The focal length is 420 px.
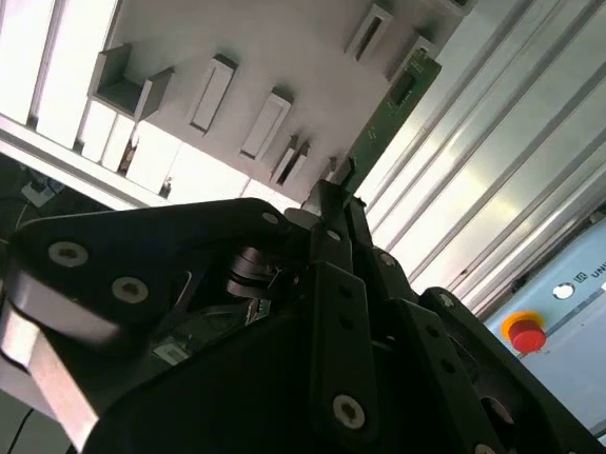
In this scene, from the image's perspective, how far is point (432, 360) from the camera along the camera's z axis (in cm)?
8.5

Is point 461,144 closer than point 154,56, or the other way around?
point 154,56

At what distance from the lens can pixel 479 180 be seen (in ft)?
1.14

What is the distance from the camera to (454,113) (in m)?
0.32

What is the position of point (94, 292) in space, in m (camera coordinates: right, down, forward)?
(-0.036, 0.011, 0.071)

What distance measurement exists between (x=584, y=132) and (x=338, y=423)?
1.150ft

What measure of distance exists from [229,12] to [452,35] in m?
0.15

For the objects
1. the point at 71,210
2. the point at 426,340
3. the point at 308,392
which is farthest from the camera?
the point at 71,210

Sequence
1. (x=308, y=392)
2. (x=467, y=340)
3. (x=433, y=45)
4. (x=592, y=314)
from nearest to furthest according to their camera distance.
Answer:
(x=308, y=392), (x=467, y=340), (x=433, y=45), (x=592, y=314)

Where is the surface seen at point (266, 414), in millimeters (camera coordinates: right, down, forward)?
(-6, 30, 67)

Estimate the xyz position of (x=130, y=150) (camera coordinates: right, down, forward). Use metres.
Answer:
(-0.148, -0.066, 0.358)

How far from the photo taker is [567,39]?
0.29 metres

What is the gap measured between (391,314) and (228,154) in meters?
0.26

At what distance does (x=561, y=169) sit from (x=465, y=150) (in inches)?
3.22

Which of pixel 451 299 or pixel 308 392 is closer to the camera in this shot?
pixel 308 392

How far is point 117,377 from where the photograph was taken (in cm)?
7.0

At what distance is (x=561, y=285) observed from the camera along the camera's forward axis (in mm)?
353

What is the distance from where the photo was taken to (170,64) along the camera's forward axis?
12.17 inches

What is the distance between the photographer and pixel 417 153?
0.34 meters

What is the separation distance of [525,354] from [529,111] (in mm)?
234

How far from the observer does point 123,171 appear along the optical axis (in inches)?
14.60

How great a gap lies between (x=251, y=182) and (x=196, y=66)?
4.02 inches

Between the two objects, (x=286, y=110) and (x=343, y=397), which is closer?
(x=343, y=397)
